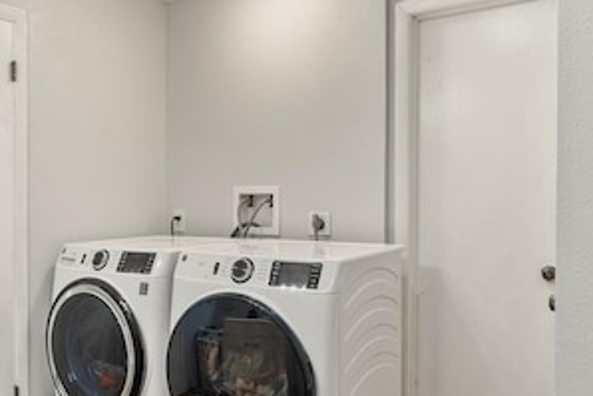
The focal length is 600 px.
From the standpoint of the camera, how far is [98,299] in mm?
2392

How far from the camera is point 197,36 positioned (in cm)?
323

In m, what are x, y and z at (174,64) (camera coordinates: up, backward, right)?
(0.75, -3.32, -0.70)

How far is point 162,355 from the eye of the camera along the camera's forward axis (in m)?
2.28

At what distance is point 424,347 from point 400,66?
4.09 feet

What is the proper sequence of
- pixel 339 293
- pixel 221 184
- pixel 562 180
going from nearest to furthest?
1. pixel 562 180
2. pixel 339 293
3. pixel 221 184

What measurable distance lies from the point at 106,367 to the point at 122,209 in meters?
0.91

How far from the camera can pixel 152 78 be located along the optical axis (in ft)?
10.7

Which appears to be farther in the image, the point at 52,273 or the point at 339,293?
the point at 52,273

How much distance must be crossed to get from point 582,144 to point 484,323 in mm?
1698

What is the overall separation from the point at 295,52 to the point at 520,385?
1756mm

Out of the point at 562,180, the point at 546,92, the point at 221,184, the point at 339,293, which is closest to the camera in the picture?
the point at 562,180

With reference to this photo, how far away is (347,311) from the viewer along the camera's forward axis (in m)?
2.02

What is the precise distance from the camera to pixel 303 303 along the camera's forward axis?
1.96 meters

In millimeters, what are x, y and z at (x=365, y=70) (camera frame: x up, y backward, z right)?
(568, -2747, 289)

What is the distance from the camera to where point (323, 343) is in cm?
193

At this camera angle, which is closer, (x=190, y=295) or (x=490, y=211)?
(x=190, y=295)

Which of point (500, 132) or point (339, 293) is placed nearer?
point (339, 293)

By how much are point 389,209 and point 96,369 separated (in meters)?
1.45

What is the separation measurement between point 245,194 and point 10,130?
1.16 metres

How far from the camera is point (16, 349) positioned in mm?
2492

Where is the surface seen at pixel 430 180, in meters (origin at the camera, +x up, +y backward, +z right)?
(0.08, -2.75, 0.58)

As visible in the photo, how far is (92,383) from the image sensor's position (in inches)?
96.6
